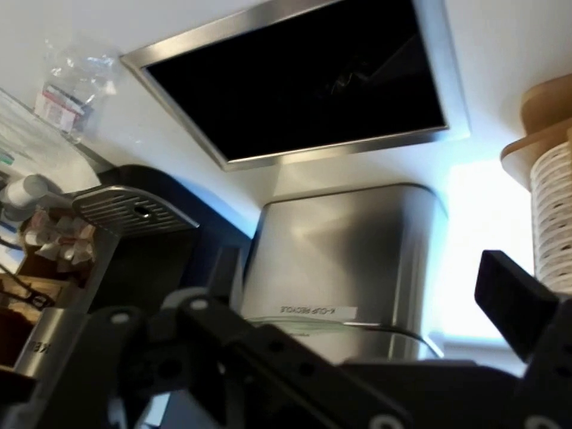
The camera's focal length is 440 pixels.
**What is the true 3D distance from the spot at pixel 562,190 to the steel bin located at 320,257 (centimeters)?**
24.1 centimeters

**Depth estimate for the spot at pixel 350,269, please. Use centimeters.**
46.2 centimeters

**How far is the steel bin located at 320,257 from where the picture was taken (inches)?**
19.3 inches

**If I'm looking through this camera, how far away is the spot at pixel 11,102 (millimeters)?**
504 millimeters

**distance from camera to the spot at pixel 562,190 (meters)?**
0.327 meters

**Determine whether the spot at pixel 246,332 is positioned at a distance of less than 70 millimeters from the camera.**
no

